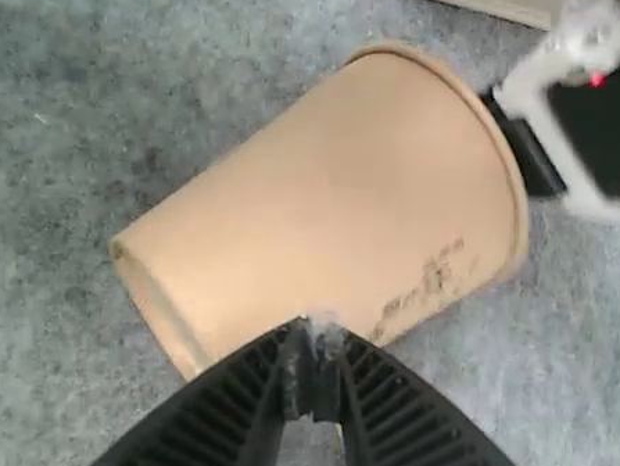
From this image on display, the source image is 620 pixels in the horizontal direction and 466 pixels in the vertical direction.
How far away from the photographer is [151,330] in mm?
173

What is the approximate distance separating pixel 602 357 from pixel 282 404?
20.3cm

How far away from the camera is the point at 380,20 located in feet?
0.798

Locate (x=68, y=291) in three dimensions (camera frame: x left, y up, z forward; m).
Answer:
(0.062, -0.015, 0.166)

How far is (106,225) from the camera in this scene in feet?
0.572

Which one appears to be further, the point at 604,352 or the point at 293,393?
the point at 604,352

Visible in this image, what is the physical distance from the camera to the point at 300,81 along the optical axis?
217 millimetres

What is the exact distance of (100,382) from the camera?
166 millimetres

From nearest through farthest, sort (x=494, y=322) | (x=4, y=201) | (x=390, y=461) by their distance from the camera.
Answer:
(x=390, y=461) → (x=4, y=201) → (x=494, y=322)

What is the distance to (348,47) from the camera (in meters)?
0.232

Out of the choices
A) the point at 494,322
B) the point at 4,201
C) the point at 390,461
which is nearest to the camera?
the point at 390,461

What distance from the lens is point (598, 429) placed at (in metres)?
0.257

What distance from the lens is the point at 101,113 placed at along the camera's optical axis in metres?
0.179

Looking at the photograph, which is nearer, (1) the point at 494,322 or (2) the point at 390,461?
(2) the point at 390,461

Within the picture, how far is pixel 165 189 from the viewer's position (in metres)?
0.186

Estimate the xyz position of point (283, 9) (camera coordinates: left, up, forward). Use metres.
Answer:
(0.009, 0.078, 0.219)

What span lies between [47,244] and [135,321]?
0.098 feet

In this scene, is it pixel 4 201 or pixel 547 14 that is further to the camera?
pixel 547 14

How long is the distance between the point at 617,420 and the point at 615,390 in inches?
0.50

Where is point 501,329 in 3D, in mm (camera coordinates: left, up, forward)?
(-73, -37, 238)

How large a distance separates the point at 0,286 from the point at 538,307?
194 millimetres

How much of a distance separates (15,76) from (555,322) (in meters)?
0.212

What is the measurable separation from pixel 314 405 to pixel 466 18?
0.208 meters
